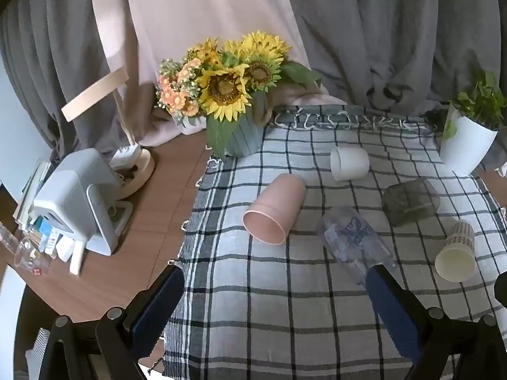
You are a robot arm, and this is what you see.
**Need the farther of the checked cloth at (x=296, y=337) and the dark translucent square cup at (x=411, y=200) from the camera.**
The farther one is the dark translucent square cup.

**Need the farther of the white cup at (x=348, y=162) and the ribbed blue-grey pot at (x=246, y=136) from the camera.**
The farther one is the ribbed blue-grey pot.

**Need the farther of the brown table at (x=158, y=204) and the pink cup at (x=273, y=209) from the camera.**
The farther one is the brown table.

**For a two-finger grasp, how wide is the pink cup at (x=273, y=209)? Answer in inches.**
Roughly 2.7in.

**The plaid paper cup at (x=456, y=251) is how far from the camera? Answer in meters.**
Around 0.246m.

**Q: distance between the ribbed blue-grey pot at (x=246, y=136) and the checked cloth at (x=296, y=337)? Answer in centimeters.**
Looks like 38.7cm.

